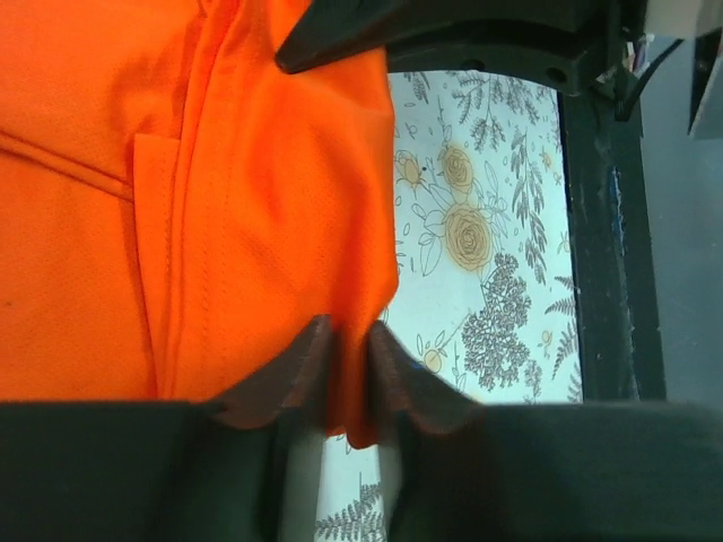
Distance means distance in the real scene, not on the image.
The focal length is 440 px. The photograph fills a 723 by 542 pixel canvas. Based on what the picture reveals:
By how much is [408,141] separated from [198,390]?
0.552 ft

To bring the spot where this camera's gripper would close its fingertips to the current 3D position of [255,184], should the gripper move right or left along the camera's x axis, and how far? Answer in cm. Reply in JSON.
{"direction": "left", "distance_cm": 3.5}

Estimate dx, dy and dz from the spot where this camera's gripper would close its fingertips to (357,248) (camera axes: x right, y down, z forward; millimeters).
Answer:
(3, -27, 2)

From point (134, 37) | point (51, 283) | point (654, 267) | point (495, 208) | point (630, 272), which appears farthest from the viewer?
point (654, 267)

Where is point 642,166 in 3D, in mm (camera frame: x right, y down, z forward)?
(268, -100, 406)

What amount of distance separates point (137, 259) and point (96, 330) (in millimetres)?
28

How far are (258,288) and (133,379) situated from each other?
2.12 inches

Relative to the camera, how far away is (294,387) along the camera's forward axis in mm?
87

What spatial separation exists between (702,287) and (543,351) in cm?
28.8

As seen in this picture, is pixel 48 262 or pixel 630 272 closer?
pixel 48 262

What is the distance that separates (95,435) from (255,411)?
0.140 ft

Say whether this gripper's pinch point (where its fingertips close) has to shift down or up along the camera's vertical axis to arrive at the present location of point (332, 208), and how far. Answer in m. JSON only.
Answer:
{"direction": "up", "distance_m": 0.042}

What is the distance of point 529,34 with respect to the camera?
5.99 inches

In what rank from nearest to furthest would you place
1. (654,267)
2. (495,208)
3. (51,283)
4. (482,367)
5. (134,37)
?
1. (51,283)
2. (134,37)
3. (482,367)
4. (495,208)
5. (654,267)

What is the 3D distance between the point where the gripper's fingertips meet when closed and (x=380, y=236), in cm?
3.3

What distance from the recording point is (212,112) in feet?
0.561

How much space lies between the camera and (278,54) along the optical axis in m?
0.183

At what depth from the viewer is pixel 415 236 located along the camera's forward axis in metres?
0.238

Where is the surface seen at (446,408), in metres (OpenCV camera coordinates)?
(0.016, 0.023, 0.076)

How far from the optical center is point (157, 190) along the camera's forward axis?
16.0 cm

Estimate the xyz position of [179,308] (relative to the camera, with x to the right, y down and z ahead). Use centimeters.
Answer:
(-6.2, 1.2, 15.8)

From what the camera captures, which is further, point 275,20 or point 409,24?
point 275,20

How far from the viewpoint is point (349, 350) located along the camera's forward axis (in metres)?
0.138

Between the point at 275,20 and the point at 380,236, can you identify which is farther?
the point at 275,20

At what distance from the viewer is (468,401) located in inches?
3.18

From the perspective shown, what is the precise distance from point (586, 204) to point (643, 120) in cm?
15.9

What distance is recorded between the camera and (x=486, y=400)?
0.825 ft
